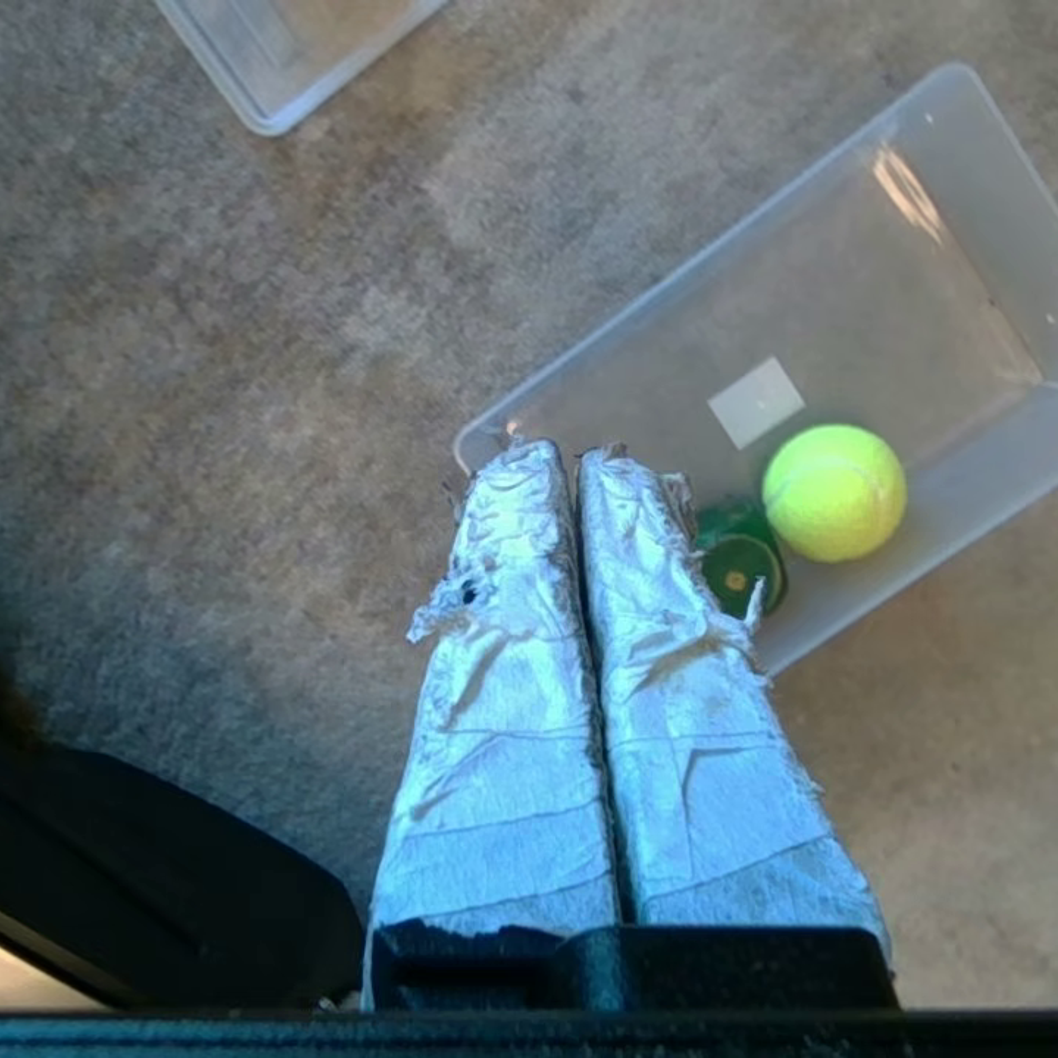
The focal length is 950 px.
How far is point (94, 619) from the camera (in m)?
0.524
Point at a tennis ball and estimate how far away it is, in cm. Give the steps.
Position in the image: (833, 494)
Edge pixels: (763, 493), (905, 493)
Span in the image = 905 - 763 = 142 px
Real span: about 6.4 cm
Depth = focal length * real span / span in the image = 950 * 6.4 / 142 = 42.8 cm
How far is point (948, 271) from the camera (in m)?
0.467
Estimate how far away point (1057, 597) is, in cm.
50.4
